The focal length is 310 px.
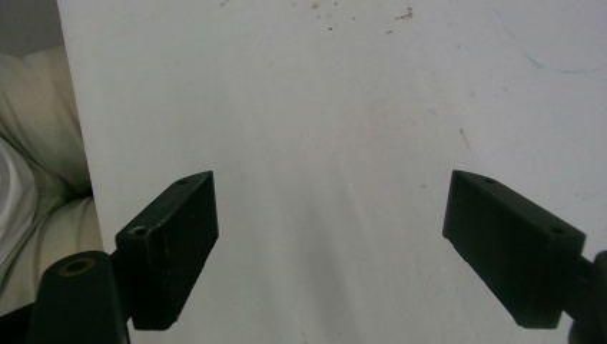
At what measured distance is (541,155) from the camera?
0.189m

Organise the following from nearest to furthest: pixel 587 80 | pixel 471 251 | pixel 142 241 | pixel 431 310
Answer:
pixel 142 241
pixel 471 251
pixel 431 310
pixel 587 80

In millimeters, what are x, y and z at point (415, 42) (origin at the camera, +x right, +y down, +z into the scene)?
(77, -88, 211)

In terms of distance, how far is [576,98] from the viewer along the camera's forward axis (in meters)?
0.196

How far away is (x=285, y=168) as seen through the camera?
19.5cm

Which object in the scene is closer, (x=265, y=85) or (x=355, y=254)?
(x=355, y=254)

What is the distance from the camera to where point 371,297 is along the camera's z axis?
6.92 inches

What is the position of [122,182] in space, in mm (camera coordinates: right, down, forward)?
(-116, 7, 199)

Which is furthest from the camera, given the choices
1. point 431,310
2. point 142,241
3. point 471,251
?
point 431,310

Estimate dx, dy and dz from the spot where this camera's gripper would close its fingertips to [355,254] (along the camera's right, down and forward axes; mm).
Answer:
(22, 42, 69)

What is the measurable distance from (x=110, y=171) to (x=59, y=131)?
7.91 inches

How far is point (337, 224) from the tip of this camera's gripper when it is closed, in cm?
7.9

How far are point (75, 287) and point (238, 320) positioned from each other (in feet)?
0.437

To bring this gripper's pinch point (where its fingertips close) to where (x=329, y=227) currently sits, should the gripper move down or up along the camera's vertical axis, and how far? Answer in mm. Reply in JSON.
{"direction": "down", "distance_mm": 27}

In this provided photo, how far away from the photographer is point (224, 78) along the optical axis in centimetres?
21.2

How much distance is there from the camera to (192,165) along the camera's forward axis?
19.9cm

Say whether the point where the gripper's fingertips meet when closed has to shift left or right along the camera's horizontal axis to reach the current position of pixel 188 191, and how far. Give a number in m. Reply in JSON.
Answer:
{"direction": "left", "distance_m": 0.041}

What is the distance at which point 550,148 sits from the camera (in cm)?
19.0

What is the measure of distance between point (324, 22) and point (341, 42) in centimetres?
2.0

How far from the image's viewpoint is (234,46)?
0.218 metres

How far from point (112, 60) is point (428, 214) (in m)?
0.237

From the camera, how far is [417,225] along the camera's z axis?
183 millimetres

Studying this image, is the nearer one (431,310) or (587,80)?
(431,310)

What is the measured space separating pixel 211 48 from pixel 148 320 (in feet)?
0.629

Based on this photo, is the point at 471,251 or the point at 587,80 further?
the point at 587,80

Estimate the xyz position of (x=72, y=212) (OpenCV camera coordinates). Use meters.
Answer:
(-0.247, 0.044, 0.330)

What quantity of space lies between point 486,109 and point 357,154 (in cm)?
8.8
